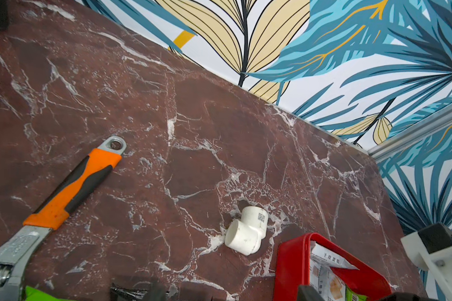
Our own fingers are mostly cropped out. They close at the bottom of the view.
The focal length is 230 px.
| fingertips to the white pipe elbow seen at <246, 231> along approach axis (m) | 0.161 |
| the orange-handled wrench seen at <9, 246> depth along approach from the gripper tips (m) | 0.076 |
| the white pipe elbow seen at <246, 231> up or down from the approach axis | down |
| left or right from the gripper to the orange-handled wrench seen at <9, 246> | left |
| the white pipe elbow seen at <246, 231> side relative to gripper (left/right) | right |
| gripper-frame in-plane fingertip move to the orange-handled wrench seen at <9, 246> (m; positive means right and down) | [-0.179, 0.050] |
